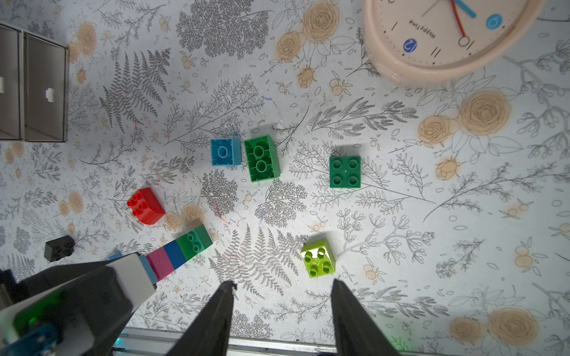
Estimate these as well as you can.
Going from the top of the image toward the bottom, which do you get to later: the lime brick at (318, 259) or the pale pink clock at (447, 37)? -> the lime brick
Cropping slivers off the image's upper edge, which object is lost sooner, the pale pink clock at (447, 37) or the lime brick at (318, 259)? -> the pale pink clock
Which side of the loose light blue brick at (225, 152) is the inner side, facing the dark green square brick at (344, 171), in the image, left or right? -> right
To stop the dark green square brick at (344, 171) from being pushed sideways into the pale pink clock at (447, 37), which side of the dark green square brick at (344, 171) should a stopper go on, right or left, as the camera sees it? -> right
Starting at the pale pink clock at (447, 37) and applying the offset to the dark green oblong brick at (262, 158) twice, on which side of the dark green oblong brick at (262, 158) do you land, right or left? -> left
